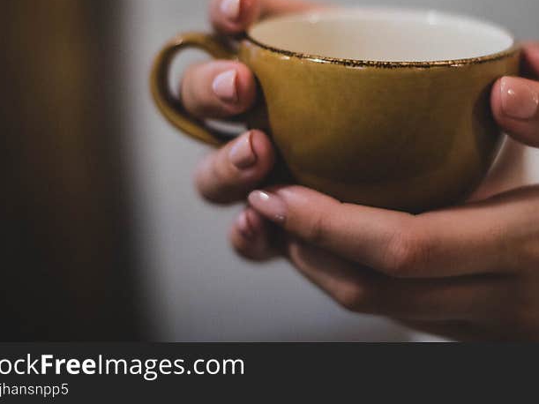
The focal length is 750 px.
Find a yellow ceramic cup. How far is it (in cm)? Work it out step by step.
Location: (367, 101)
Edges: (153, 74), (491, 116)
Size in the image = sqrt((491 - 153)^2 + (116 - 74)^2) = 341 px
Physical size ≈ 11.3 cm
Distance from the camera = focal length * physical size / size in the image = 750 * 11.3 / 341 = 24.9 cm
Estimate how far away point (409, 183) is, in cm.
25.0
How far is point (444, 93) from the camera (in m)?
0.237
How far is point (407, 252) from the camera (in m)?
0.249
